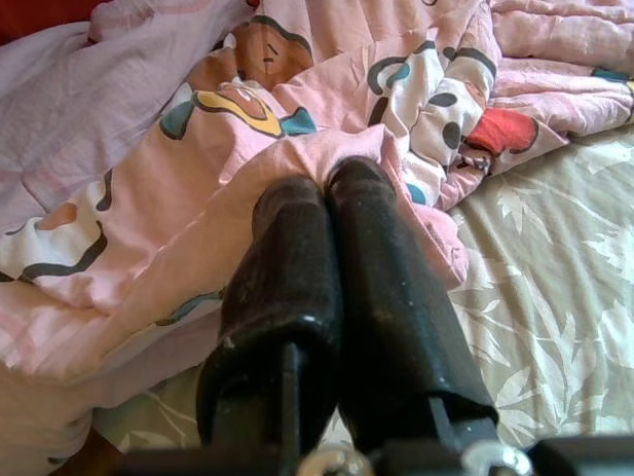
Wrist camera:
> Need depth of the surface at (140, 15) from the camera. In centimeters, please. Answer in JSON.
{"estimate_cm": 39.2}
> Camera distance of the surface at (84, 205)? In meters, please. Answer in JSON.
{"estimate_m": 0.302}
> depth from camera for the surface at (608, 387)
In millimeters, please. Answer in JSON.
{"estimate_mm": 313}
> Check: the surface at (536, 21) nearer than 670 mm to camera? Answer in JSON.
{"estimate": true}
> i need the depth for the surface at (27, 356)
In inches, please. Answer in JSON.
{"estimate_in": 10.7}
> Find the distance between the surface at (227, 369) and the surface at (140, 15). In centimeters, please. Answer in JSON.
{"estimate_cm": 42.4}
